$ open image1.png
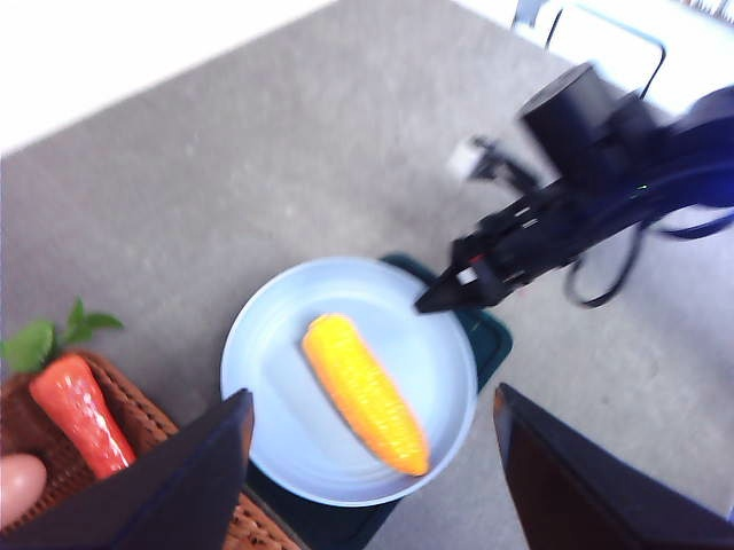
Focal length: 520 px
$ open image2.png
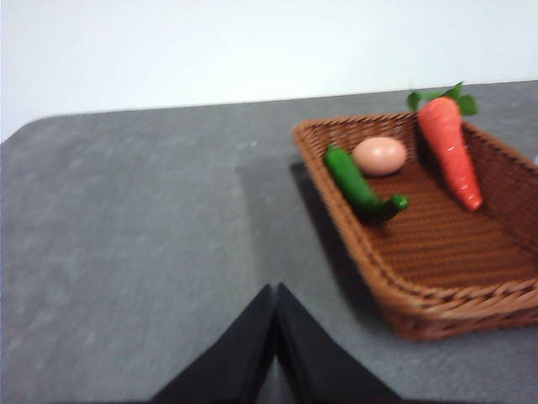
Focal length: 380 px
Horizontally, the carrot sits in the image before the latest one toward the left.
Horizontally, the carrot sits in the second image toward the right.
